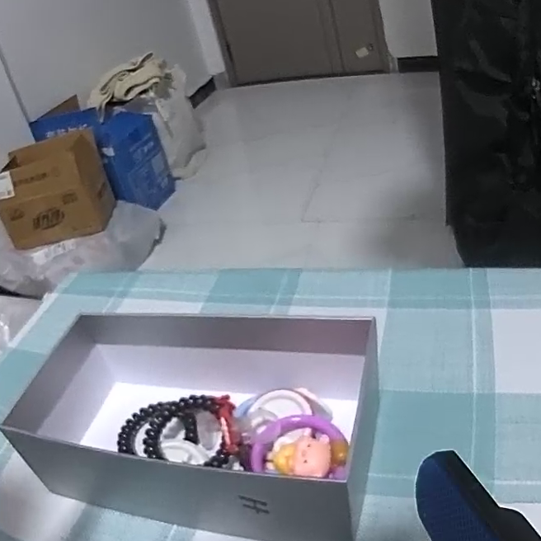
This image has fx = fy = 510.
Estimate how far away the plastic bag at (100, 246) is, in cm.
133.2
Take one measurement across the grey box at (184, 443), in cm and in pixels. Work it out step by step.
Physical size ≈ 11.3 cm
Edge pixels: (174, 523), (202, 315)
Apparent size = √((202 − 174)² + (523 − 315)²) = 210 px
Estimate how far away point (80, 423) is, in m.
0.312
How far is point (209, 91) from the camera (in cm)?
249.7
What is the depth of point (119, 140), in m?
1.343
